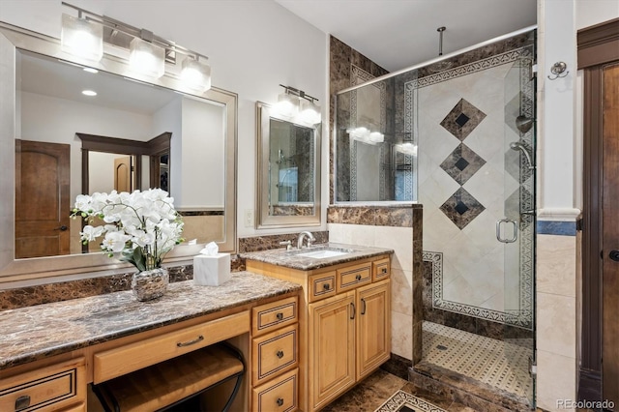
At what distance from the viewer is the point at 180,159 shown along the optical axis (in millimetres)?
1814

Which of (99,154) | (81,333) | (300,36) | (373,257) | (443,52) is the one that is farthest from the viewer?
(443,52)

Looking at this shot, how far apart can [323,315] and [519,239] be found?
155 cm

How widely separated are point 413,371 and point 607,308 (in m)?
1.25

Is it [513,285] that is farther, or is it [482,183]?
[482,183]

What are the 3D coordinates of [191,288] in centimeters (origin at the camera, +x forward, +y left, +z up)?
(159, 61, -43)

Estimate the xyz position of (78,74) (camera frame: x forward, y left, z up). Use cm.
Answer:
(147, 111, 63)

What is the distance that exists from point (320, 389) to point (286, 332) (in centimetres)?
42

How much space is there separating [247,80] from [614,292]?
106 inches

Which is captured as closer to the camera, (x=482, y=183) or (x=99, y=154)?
(x=99, y=154)

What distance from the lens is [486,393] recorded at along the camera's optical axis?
1.87 m

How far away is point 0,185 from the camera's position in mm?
1269

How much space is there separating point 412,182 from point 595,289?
1.35 meters

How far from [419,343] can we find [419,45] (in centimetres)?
268

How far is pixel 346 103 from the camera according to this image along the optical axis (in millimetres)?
2791

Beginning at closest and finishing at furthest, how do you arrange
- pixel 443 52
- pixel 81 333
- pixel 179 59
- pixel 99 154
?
pixel 81 333, pixel 99 154, pixel 179 59, pixel 443 52

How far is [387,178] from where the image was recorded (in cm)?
264

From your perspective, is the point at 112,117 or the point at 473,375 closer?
the point at 112,117

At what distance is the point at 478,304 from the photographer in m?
2.91

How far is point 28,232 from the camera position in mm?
1342

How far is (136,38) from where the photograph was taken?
5.18 feet

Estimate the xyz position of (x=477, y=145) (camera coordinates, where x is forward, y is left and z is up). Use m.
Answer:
(2.92, -1.60, 0.58)

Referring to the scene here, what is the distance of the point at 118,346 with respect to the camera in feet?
3.56
